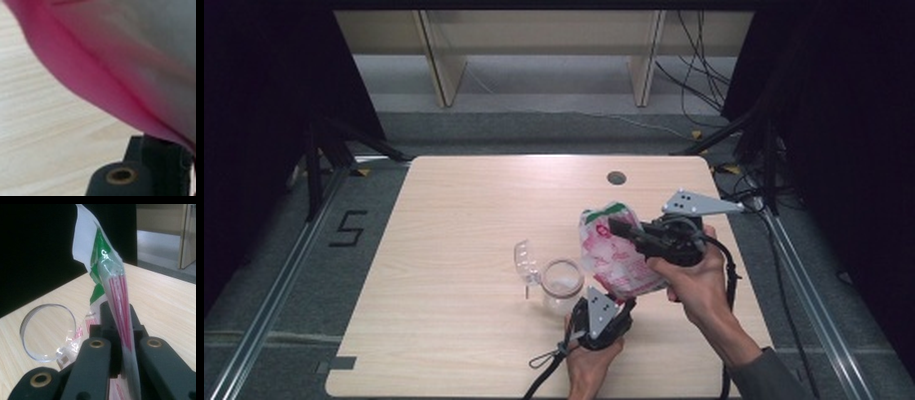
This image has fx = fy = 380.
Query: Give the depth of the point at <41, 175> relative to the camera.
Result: 18.2 centimetres
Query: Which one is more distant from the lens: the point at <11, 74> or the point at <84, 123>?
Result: the point at <11, 74>
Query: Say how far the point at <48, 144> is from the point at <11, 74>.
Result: 7.4 centimetres
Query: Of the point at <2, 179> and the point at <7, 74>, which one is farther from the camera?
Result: the point at <7, 74>
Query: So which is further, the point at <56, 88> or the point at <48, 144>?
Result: the point at <56, 88>
